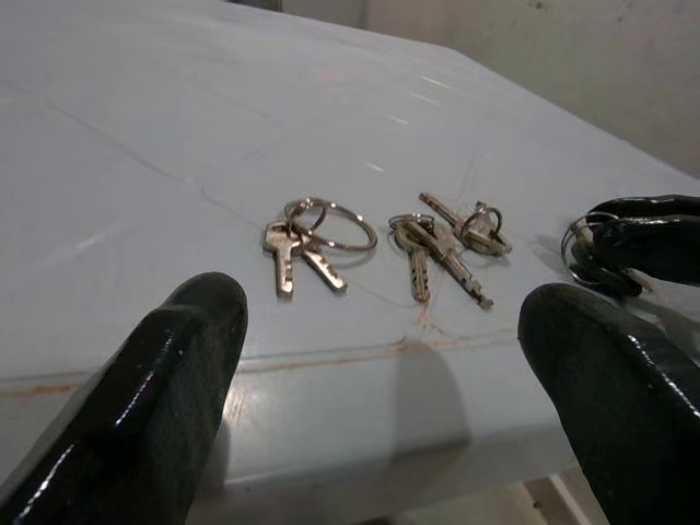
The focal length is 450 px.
estimated depth of point (615, 217): 21.4 centimeters
point (293, 454) depth: 11.1 centimeters
which farther point (55, 325) or point (467, 351): Point (467, 351)
estimated depth of point (418, 49): 78.2 centimeters
lens-to-point (348, 288) distance: 17.0 centimeters
